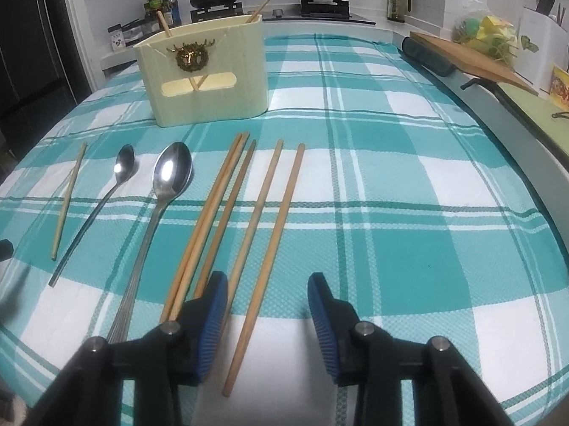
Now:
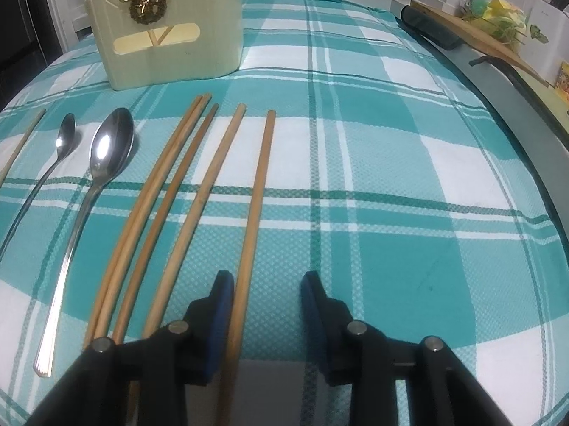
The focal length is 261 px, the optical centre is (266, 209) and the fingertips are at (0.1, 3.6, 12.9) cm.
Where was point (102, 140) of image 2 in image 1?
[164, 167]
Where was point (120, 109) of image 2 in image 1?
[178, 142]
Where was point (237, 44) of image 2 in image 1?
[265, 88]
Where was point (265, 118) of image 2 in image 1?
[296, 150]
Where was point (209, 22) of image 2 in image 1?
[243, 71]
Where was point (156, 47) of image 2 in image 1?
[198, 91]
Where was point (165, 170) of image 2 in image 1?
[221, 190]
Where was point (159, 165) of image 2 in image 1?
[216, 187]
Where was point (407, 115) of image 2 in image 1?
[407, 140]
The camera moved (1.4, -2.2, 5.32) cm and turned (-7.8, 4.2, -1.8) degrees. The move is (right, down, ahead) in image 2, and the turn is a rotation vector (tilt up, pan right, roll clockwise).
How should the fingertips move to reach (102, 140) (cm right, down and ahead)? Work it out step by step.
In image 1: (164, 167)
Lens distortion: too large to triangulate
Estimated depth ≈ 16.5 cm
Right of the camera ≈ -12.5 cm
Down from the camera ≈ -5.2 cm
Offset = (right, down, depth) - fingertips = (-12.5, -5.2, 16.5) - (0.1, 3.6, 12.9) = (-12.6, -8.8, 3.6) cm
Between the fingers? no
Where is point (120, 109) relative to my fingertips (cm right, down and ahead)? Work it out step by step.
In image 1: (178, 142)
Lens distortion: too large to triangulate
Estimated depth ≈ 17.6 cm
Right of the camera ≈ -11.8 cm
Down from the camera ≈ -8.1 cm
Offset = (right, down, depth) - fingertips = (-11.8, -8.1, 17.6) - (0.1, 3.6, 12.9) = (-11.9, -11.7, 4.7) cm
Between the fingers? no
